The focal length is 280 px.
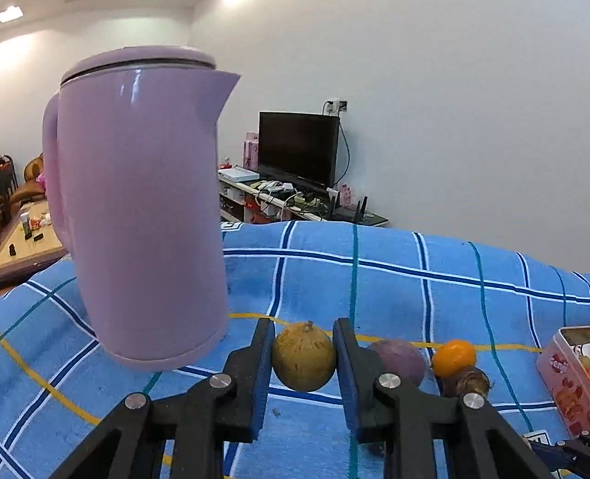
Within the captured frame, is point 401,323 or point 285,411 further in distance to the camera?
point 401,323

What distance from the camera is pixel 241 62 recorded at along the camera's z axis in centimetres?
238.0

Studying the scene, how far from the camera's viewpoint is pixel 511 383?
18.1 cm

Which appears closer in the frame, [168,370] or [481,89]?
[168,370]

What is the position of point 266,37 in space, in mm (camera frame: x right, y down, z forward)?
(-260, -1786, 2033)

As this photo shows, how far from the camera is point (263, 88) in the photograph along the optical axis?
2206mm

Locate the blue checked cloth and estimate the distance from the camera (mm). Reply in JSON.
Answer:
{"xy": [436, 277], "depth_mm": 279}

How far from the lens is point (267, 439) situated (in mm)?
148

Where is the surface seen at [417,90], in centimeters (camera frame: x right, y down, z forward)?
(64.3, -80.2, 125.1)

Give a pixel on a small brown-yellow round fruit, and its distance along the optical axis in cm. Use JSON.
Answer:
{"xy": [304, 356], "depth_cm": 9.7}

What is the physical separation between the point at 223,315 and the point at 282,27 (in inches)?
96.44

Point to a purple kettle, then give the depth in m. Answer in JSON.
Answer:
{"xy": [142, 240], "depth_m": 0.157}

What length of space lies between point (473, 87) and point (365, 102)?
66.8 cm

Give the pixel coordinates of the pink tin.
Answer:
(575,378)

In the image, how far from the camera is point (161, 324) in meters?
0.181

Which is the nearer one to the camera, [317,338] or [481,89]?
[317,338]

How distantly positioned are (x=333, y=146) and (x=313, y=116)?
0.830 ft

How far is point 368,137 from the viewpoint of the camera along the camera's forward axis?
61.66 inches

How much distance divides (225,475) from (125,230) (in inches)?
6.22

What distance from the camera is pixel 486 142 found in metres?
1.056

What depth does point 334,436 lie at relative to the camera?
151 mm
